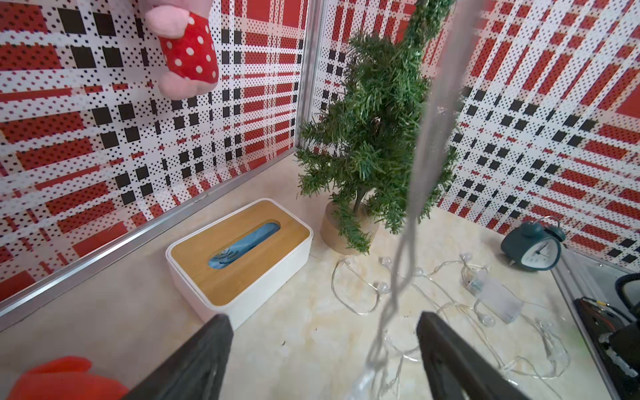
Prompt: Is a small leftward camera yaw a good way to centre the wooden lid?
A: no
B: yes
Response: B

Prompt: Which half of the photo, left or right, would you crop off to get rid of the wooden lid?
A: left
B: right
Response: A

